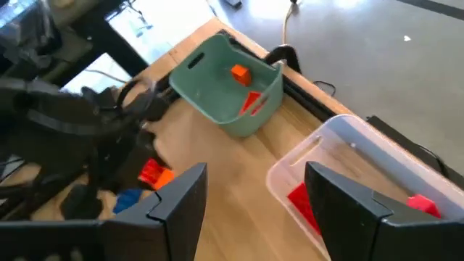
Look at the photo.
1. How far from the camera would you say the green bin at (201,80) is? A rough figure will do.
50 cm
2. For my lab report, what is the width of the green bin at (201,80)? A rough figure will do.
15 cm
